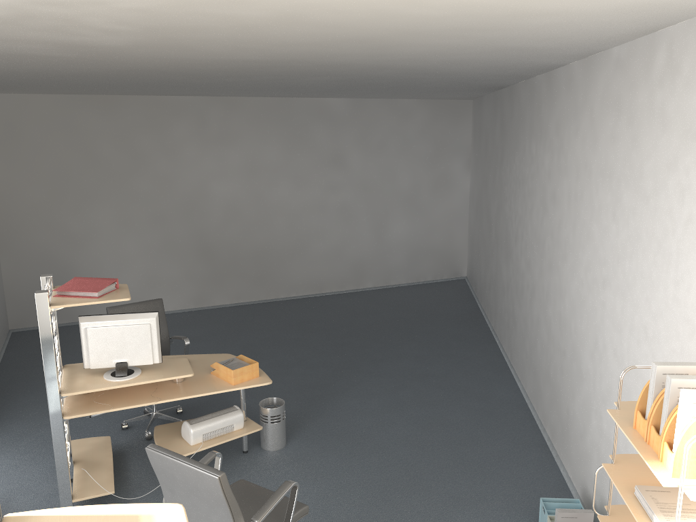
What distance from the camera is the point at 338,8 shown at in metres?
2.38

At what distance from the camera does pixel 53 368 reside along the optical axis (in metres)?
3.79

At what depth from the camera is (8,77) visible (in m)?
5.17

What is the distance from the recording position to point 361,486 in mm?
4355

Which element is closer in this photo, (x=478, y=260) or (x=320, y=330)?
(x=320, y=330)

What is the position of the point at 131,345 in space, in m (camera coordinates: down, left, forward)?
(0.58, 1.48, 4.12)

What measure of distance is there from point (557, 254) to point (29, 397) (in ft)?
16.7

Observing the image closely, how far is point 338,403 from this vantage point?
18.7 ft

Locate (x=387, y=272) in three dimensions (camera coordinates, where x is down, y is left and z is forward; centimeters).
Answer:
(19, -65, 984)

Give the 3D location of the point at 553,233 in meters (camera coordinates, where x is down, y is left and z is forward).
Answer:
(-0.22, -1.67, 4.89)

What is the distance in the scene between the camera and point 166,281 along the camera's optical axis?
8.48 meters

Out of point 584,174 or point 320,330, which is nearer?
point 584,174

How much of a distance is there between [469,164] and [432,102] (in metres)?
1.23

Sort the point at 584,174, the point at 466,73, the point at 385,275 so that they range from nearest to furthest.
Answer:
the point at 584,174, the point at 466,73, the point at 385,275

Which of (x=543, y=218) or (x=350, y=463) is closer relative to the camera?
(x=350, y=463)

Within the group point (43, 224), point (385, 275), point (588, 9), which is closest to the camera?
point (588, 9)

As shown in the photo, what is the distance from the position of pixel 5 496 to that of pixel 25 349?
3.28m

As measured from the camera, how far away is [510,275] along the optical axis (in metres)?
6.66

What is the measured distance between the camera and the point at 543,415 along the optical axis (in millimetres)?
5177

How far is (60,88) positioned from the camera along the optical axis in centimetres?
657

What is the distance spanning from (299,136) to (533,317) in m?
4.68

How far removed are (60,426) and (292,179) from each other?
562 cm

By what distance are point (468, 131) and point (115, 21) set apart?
7964mm
